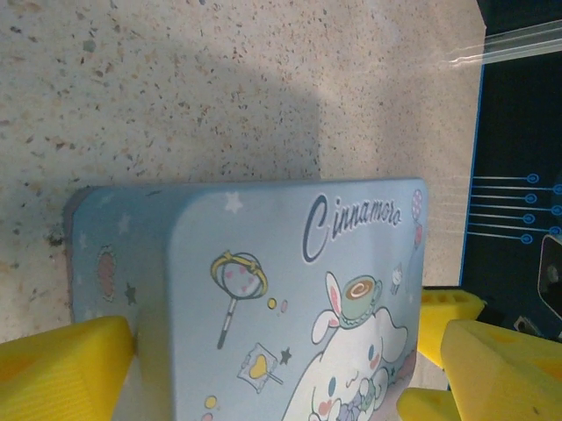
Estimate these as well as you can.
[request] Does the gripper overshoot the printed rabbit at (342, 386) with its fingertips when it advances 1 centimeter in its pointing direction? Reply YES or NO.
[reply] NO
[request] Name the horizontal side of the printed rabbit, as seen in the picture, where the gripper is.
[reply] left
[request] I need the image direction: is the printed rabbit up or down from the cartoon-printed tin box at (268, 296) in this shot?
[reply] down
